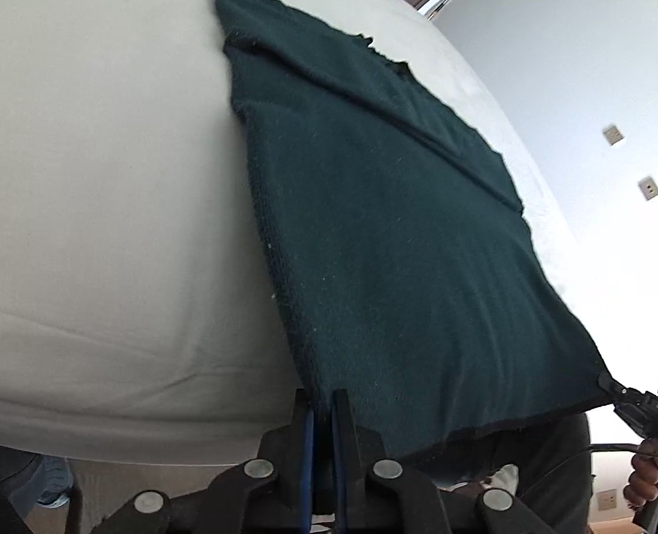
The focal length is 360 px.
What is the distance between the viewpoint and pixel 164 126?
187 millimetres

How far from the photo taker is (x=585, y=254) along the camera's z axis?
4.416 feet

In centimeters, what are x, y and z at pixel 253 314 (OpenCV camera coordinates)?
(-3.6, 2.3, 16.9)

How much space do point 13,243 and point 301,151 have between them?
180 mm

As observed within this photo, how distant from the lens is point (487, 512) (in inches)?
2.30

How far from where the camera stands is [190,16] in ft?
0.87

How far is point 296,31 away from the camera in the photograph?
1.089 feet

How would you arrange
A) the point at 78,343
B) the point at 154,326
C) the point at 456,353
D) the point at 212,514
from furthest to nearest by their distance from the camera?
the point at 456,353 > the point at 154,326 > the point at 78,343 > the point at 212,514

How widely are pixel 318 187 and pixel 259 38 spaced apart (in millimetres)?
165

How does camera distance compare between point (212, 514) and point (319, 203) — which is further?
point (319, 203)

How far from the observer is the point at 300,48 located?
0.31m

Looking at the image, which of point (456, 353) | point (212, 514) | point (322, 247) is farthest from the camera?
point (456, 353)

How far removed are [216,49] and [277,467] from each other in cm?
30.9

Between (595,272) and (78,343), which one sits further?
(595,272)

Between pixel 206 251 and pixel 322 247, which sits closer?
pixel 206 251

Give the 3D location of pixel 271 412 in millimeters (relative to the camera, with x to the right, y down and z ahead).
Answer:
(-28, 71, 163)

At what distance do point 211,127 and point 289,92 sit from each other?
0.276 feet

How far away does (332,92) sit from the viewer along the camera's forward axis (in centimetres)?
30.3

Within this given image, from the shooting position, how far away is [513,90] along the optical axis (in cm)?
173.5

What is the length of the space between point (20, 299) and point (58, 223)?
39 millimetres

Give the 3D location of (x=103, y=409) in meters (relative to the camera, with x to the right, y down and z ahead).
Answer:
(-0.094, 0.057, 0.118)

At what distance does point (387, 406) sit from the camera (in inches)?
7.18

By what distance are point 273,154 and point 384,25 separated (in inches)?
27.31
